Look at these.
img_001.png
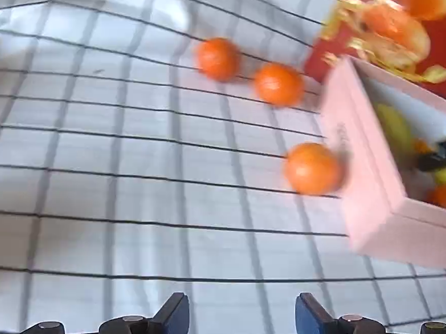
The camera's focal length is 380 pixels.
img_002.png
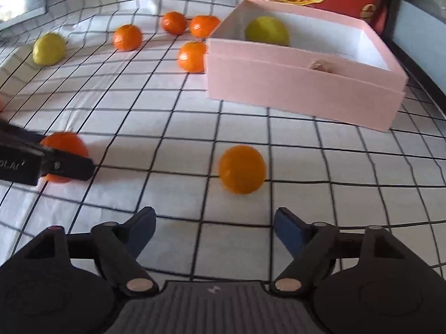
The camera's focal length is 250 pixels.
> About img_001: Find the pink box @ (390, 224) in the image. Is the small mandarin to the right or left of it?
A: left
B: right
A
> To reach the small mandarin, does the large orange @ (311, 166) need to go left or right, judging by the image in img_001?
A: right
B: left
B
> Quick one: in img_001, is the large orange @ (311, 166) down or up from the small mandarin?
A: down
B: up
A
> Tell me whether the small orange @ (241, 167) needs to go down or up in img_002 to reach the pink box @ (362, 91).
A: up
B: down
A
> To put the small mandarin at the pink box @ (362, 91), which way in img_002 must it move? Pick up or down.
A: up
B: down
B
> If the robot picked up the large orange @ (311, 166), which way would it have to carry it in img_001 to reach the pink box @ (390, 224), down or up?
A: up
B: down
B
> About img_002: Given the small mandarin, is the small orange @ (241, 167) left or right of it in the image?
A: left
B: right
B
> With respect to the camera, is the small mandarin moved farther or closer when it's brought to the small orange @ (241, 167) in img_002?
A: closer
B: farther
A
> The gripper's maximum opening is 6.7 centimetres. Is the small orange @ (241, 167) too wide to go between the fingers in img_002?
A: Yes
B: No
B
